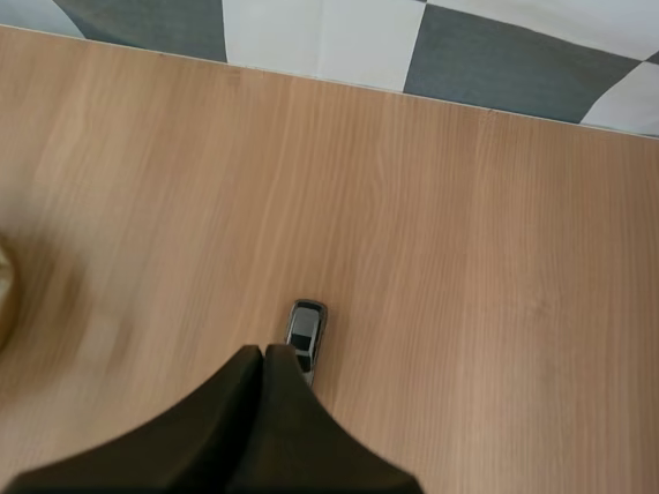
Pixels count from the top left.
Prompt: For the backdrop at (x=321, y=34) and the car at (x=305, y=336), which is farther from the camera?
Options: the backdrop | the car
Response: the backdrop

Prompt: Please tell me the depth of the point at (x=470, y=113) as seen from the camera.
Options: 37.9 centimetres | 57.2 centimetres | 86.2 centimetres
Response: 37.9 centimetres

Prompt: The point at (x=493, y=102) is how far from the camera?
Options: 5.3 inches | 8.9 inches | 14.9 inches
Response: 14.9 inches

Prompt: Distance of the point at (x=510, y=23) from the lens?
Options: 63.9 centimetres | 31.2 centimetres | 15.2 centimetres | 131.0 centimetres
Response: 31.2 centimetres

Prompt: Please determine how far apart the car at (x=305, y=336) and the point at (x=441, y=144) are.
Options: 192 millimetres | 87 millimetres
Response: 192 millimetres

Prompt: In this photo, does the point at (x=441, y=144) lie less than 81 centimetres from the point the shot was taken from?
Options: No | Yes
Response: Yes

